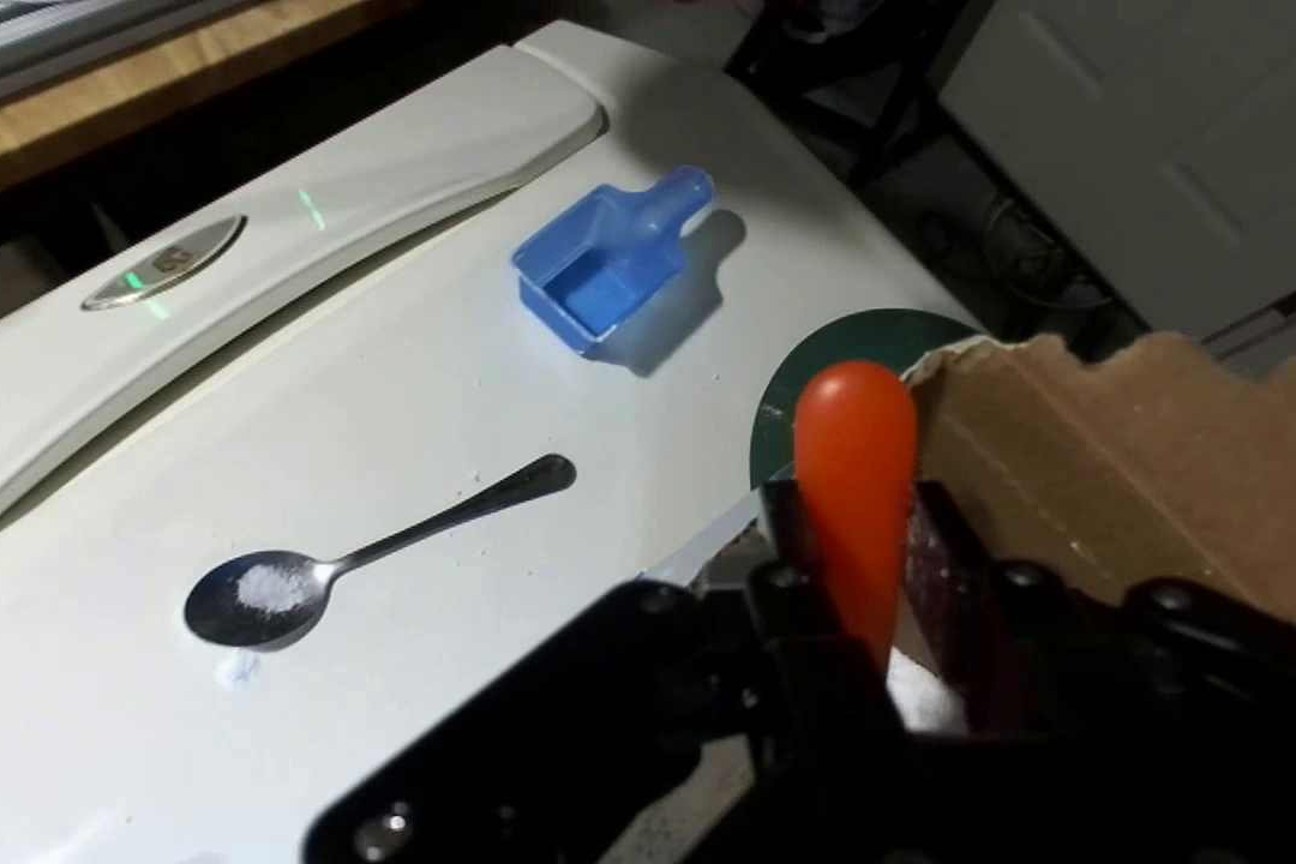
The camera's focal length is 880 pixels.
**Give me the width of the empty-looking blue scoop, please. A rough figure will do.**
~6 cm.

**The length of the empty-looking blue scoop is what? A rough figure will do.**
~12 cm.

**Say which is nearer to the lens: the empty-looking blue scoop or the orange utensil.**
The orange utensil.

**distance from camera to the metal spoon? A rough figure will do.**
~38 cm.

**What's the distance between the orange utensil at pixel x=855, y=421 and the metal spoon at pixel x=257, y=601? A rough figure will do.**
~32 cm.

